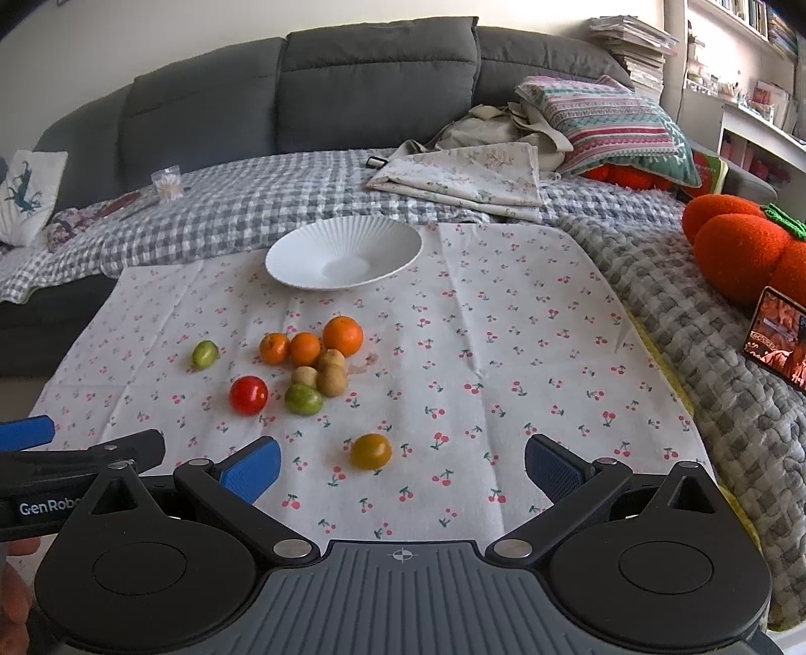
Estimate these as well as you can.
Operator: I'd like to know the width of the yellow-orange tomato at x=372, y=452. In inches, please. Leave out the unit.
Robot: 1.3
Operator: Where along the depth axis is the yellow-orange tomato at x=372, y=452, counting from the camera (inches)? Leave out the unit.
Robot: 10.9
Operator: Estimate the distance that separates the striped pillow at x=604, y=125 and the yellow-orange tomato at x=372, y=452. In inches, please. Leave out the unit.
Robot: 30.0
